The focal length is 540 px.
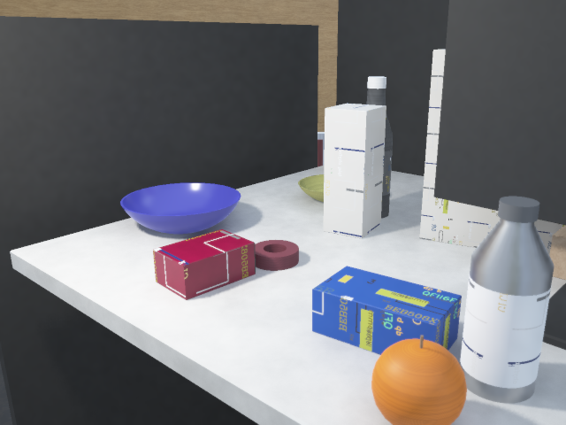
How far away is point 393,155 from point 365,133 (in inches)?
18.68

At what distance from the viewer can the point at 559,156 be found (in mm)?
553

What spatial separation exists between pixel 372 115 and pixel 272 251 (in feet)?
0.801

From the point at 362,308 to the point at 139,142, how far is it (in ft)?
2.093

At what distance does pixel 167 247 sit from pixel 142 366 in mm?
545

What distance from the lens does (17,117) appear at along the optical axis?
2.747 ft

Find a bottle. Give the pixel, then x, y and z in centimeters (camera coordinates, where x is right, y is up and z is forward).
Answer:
[507,305], at (17.7, -7.4, 41.6)

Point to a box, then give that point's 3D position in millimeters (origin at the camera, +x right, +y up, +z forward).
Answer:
[354, 168], at (105, 65, 787)

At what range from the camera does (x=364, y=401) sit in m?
0.448

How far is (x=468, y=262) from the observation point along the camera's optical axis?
2.368 feet

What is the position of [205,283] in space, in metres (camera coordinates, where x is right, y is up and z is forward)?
(-0.092, -0.085, 0.642)

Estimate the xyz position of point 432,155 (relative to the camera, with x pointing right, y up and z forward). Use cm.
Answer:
(21.6, 8.2, 76.4)

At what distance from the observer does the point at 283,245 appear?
740 millimetres

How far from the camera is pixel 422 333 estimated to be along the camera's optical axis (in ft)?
1.573

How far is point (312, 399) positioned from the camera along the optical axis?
452 millimetres

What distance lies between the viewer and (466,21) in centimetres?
59.0
